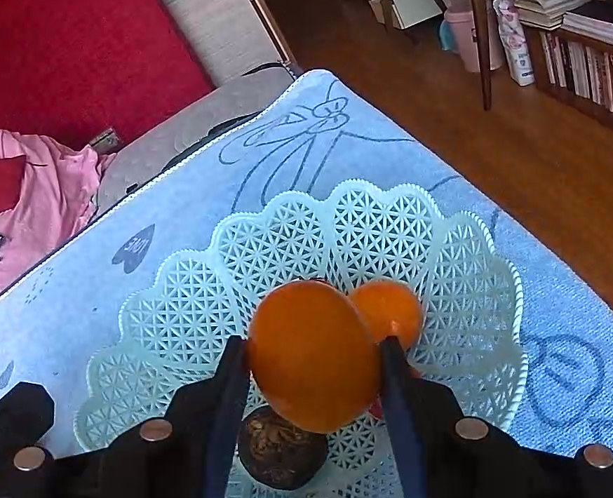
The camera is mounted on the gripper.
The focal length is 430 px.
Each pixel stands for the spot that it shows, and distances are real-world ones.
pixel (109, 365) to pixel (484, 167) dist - 143.0cm
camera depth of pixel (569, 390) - 15.7cm
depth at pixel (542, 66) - 151.1cm
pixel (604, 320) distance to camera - 17.0cm
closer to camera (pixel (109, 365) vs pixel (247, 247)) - Pixel (109, 365)
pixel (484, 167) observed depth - 139.6cm
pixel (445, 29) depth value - 212.4cm
